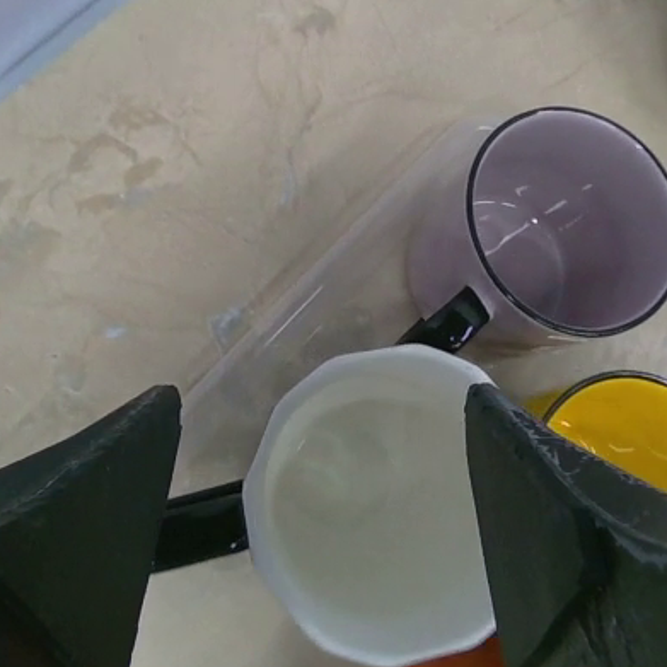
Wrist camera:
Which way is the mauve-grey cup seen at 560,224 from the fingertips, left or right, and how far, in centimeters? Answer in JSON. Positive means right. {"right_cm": 10.6}
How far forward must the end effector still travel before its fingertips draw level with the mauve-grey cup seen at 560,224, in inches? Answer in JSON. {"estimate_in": 6.1}
